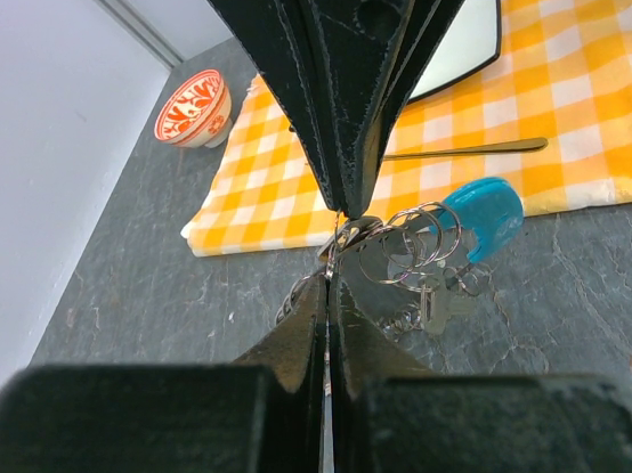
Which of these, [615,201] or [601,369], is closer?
[601,369]

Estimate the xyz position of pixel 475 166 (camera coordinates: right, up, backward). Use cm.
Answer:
(12.2, 5.3, -33.6)

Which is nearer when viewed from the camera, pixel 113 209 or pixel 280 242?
pixel 280 242

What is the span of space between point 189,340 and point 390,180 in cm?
24.1

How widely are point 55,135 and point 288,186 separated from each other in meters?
0.444

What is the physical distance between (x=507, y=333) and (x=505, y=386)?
0.862 feet

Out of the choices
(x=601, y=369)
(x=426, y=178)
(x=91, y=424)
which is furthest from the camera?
(x=426, y=178)

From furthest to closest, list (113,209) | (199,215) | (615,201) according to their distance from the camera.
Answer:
(113,209) → (199,215) → (615,201)

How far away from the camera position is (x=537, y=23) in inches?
14.37

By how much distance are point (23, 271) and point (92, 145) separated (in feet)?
0.738

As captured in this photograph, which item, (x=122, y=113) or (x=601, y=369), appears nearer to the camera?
(x=601, y=369)

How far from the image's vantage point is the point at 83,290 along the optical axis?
0.604m

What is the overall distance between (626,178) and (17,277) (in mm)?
698

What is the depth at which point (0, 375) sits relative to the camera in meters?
0.589

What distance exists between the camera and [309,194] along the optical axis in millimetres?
426

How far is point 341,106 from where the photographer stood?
100 millimetres

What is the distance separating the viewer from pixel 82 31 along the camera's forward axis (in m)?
0.739

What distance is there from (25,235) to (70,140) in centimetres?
16.3

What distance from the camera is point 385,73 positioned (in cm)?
8.8

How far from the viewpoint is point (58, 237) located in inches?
26.32

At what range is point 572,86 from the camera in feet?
1.043

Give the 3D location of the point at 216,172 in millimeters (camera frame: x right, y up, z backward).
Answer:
(-123, 79, -559)

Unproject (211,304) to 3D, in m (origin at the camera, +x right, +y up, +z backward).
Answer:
(-0.101, -0.067, -0.441)
